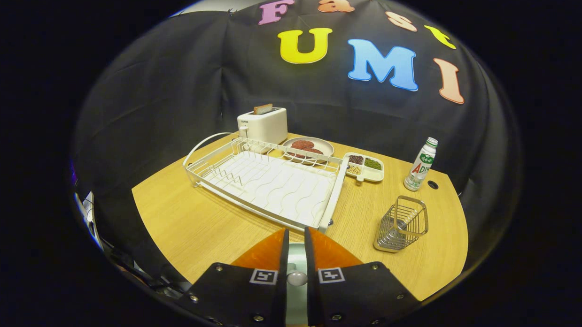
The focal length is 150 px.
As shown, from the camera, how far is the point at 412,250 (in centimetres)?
19.8

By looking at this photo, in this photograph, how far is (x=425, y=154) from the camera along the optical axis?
318 mm

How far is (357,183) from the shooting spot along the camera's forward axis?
17.09 inches

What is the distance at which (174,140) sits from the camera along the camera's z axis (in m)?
0.689

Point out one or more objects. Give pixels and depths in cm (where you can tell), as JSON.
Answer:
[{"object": "small drink bottle", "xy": [421, 163], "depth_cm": 33.6}, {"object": "plate", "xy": [297, 261]}, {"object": "light wood-grain table", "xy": [191, 224], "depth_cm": 28.2}, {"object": "white toaster", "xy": [262, 125], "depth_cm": 52.2}, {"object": "wire basket", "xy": [401, 224]}, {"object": "white wire dish rack", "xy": [271, 182]}]

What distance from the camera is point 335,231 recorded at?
0.284 m

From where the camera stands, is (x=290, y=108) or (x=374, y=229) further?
(x=290, y=108)

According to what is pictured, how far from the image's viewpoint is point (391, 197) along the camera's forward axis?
1.205 ft

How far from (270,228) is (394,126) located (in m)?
0.734

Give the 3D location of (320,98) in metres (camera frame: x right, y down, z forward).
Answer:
(0.145, -0.383, 0.715)

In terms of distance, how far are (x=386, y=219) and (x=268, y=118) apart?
517 millimetres

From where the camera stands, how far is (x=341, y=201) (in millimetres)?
371

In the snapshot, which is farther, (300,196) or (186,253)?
(300,196)

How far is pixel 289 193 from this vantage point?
0.382 metres

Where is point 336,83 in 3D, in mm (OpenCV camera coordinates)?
(217, -456, 637)

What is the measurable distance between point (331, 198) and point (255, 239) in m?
0.177

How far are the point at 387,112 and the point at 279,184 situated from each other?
0.631m

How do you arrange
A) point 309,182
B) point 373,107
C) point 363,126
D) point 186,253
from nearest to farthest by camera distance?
point 186,253
point 309,182
point 373,107
point 363,126
